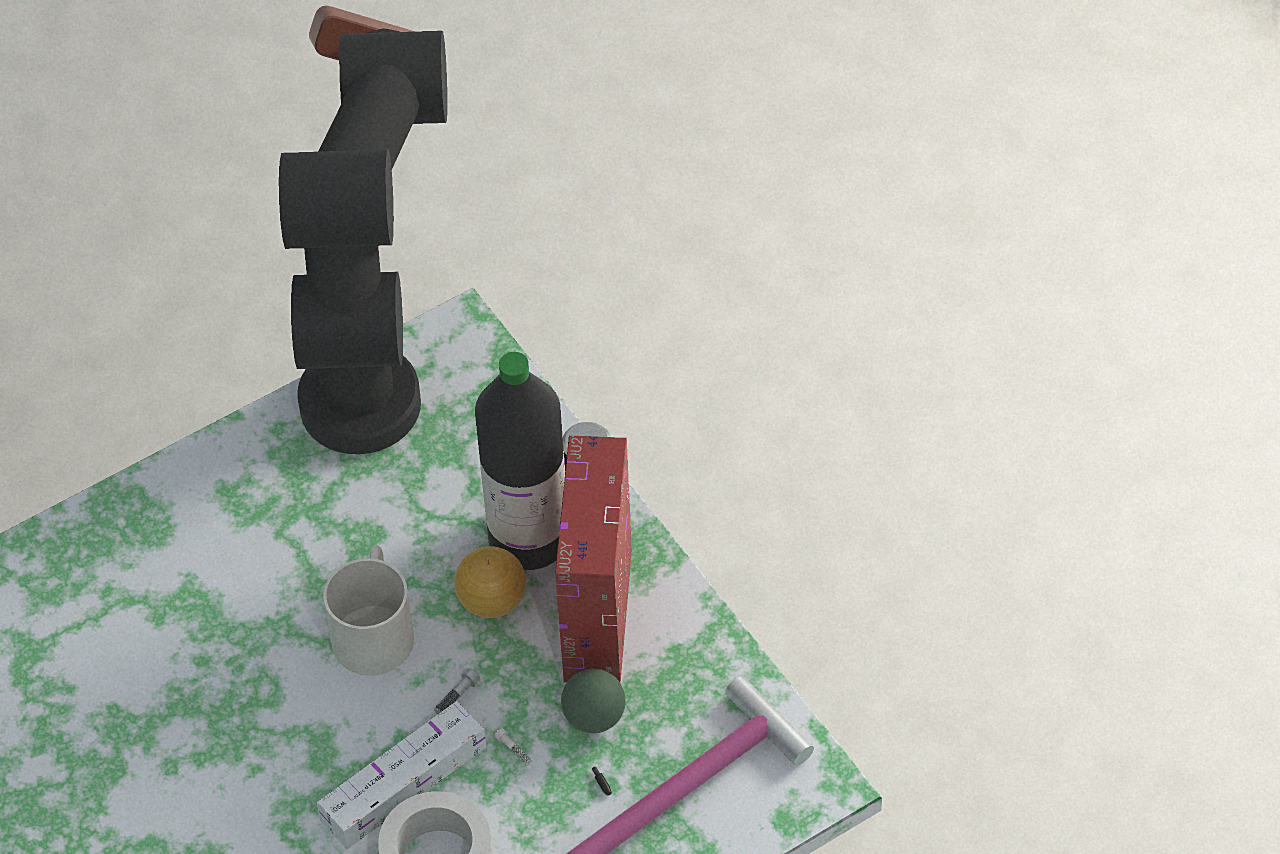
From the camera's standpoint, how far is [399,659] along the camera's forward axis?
143.80 inches

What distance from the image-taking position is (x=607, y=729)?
358.3 centimetres

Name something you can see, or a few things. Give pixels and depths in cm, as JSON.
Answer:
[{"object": "mug", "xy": [369, 615], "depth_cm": 369.5}, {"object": "ball", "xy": [593, 701], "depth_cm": 355.9}]

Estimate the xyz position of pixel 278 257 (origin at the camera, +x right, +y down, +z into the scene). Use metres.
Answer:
(-0.499, -0.234, 4.805)

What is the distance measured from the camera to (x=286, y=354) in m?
4.706

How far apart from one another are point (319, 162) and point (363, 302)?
0.163 metres

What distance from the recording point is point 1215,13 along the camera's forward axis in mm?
5027

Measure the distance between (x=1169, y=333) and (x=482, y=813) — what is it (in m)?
1.563

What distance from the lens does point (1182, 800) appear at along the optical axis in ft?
14.019

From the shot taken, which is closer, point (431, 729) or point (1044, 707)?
point (431, 729)

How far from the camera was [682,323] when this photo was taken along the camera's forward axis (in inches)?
185.88

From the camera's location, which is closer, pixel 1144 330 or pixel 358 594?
pixel 358 594

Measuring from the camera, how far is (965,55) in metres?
4.992

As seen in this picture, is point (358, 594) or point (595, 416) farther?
point (595, 416)

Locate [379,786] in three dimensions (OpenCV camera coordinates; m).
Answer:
(-0.264, 0.365, 3.533)

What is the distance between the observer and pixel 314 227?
11.850ft

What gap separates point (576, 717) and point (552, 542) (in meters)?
0.223

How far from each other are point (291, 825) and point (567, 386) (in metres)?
1.230
